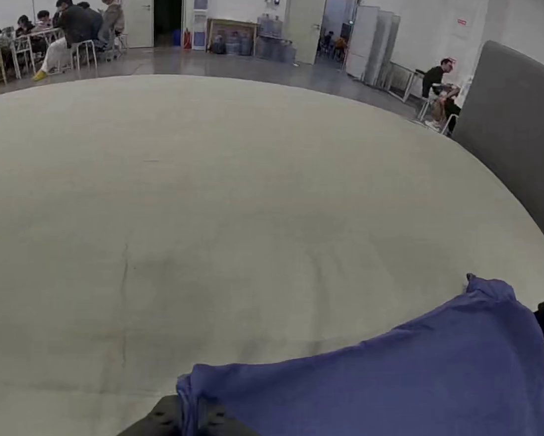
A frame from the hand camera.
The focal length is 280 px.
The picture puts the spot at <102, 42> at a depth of 3446 millimeters.
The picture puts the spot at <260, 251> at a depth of 247 millimeters.
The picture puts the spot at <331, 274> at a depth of 248 millimeters.
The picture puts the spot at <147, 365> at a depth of 146 millimeters.
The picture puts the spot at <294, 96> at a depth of 740 millimeters.
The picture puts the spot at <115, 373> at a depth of 135 millimeters.
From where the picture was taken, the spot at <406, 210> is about 387 millimeters away.
